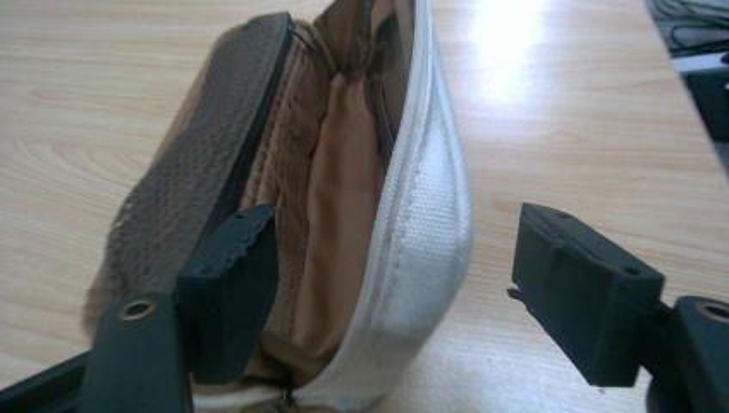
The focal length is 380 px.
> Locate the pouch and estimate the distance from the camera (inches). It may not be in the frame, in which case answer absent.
column 344, row 198, 8 inches
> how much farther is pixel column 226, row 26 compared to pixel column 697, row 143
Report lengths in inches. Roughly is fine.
5 inches
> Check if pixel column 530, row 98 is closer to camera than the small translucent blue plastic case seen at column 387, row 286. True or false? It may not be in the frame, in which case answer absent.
absent
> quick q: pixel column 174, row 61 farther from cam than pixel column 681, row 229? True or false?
True
